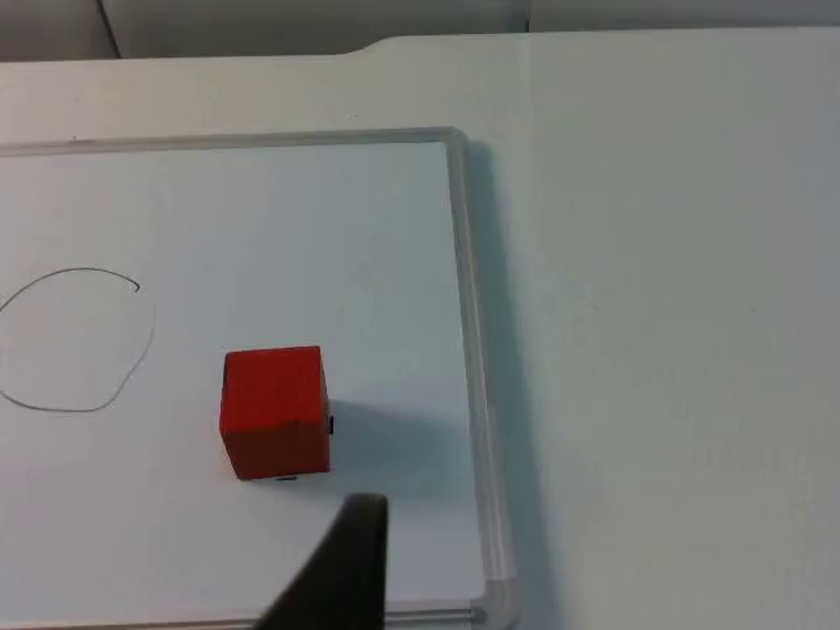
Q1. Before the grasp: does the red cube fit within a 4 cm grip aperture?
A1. No.

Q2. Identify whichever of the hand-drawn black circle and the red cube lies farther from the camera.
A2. The hand-drawn black circle.

